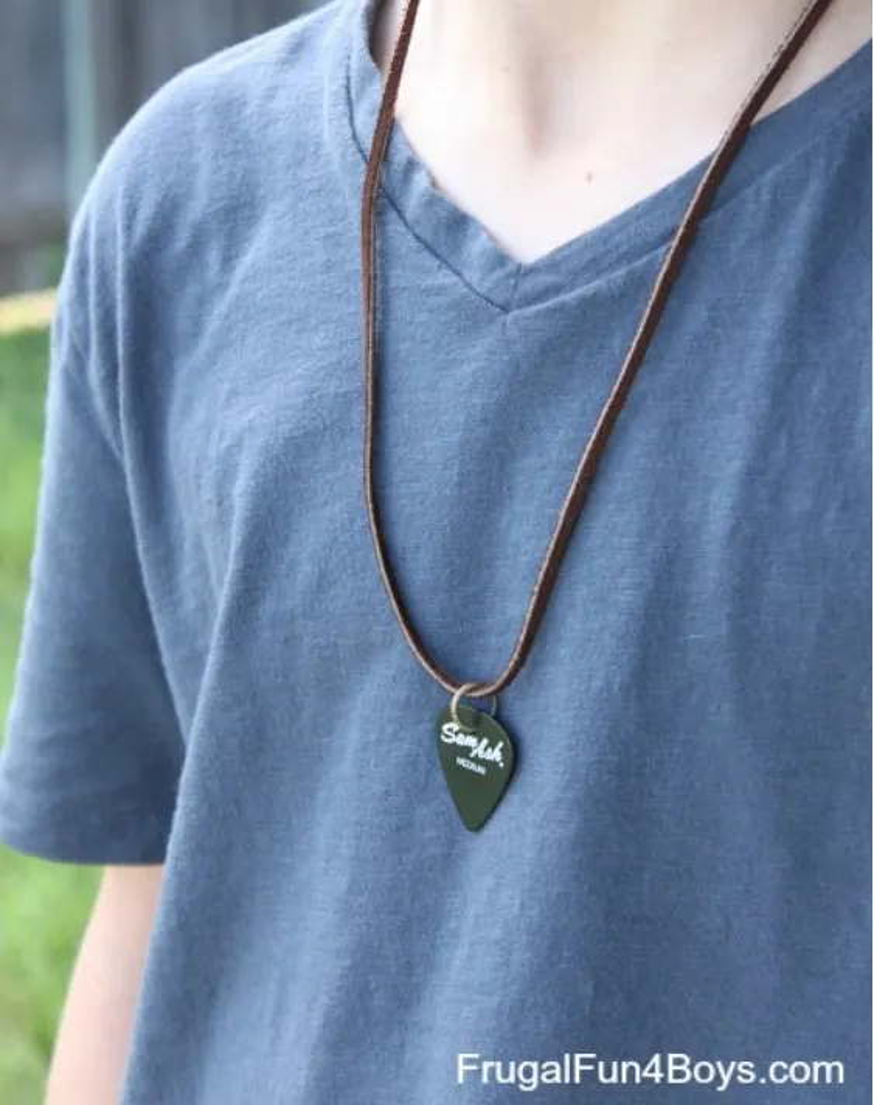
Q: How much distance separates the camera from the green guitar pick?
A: 653 mm
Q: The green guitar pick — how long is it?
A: 29 mm
